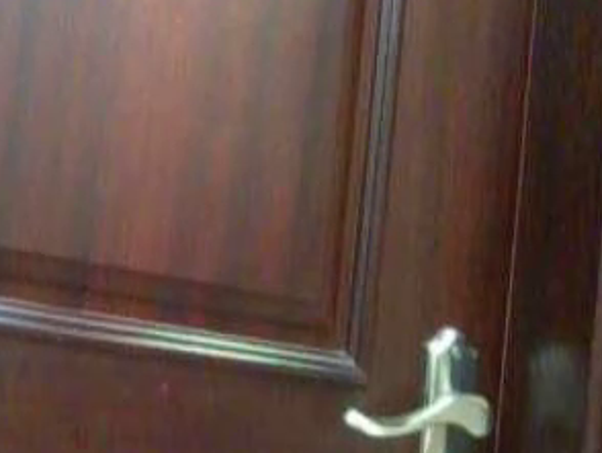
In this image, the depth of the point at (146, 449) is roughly 0.486m.
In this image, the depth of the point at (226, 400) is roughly 0.508m.
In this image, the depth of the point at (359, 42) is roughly 0.560m.
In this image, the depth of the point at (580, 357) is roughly 0.508m.
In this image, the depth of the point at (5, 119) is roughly 0.471m.
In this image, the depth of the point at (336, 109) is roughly 0.552m.
